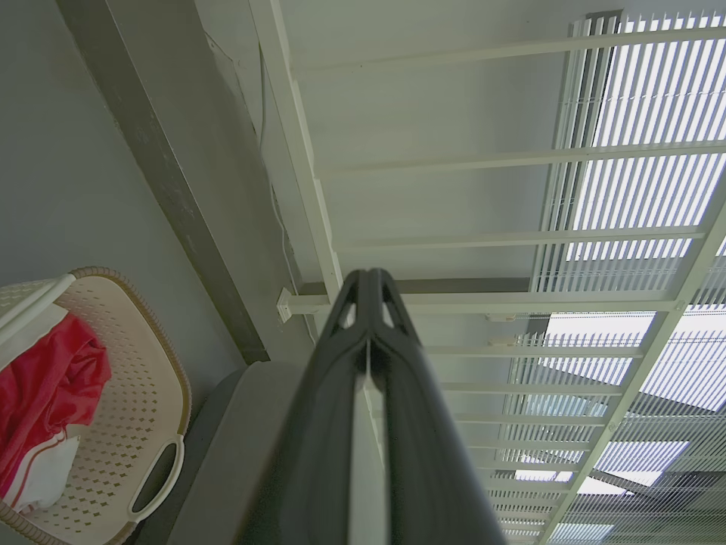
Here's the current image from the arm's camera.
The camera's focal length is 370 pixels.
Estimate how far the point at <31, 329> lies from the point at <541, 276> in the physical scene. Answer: 122.0 cm
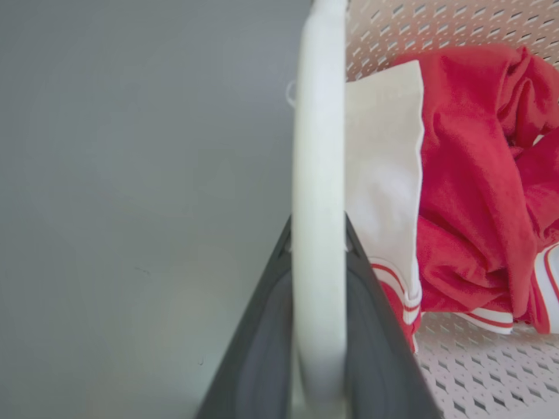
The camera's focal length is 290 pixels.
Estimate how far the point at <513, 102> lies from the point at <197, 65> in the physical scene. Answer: 22.0 cm
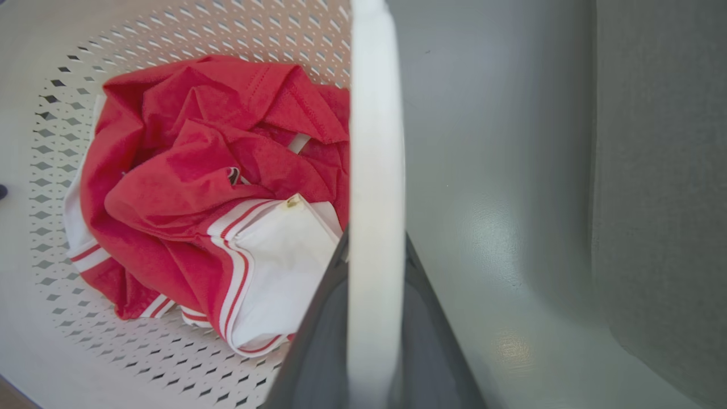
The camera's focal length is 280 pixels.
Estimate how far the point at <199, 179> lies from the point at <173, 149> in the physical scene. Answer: 2.1 cm
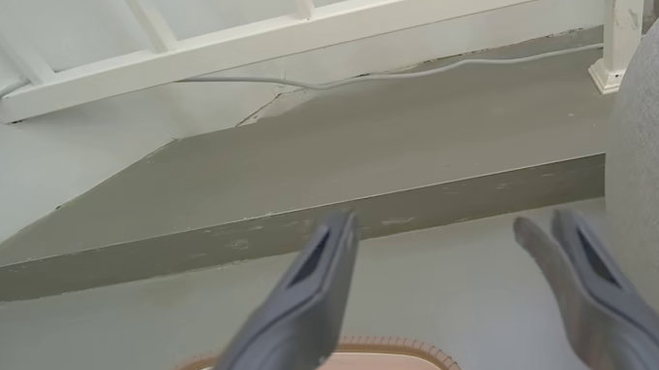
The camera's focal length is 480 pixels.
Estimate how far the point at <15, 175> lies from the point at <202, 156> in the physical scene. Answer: 27.0 cm
